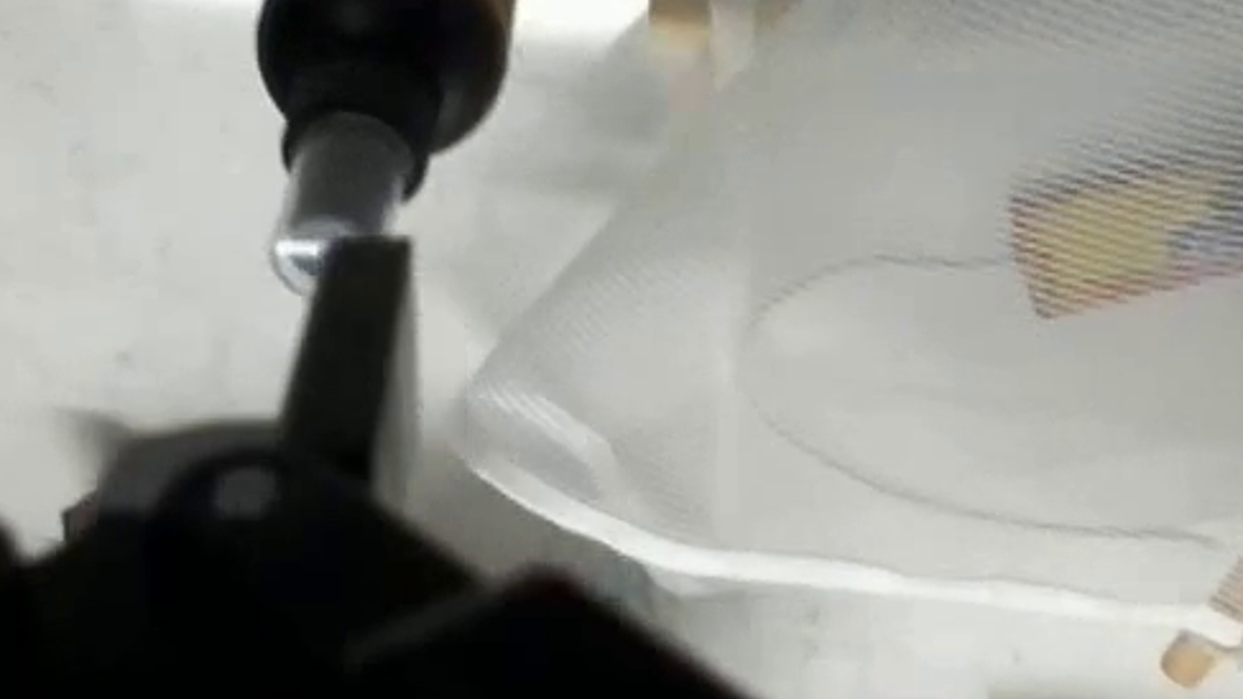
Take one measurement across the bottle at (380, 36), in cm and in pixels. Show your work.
Real span ≈ 4.7 cm
Edges: (261, 19), (506, 56)
Span in the image = √((506 − 261)² + (56 − 19)²) = 248 px
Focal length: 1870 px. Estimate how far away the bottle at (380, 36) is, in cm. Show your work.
Depth = focal length × real span / span in the image = 1870 × 4.7 / 248 = 35.4 cm
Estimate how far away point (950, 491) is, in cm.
50.1
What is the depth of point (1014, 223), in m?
0.452
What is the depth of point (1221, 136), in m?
0.429
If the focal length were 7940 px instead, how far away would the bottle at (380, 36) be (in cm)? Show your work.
Depth = focal length × real span / span in the image = 7940 × 4.7 / 248 = 150.5 cm
